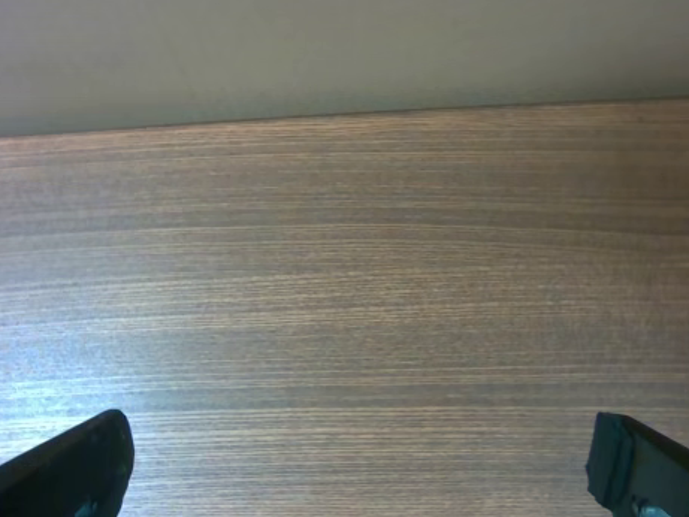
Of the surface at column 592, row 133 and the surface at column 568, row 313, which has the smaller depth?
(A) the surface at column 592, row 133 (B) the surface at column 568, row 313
B
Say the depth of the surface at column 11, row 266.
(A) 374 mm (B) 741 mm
A
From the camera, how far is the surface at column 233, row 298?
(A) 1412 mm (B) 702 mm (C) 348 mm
C
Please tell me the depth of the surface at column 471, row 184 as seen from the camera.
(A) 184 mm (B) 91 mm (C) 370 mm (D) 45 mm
C
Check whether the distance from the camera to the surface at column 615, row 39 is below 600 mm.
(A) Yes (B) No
A
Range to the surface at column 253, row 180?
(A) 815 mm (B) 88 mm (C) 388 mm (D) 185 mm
C
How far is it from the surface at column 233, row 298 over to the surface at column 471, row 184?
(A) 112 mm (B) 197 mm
B
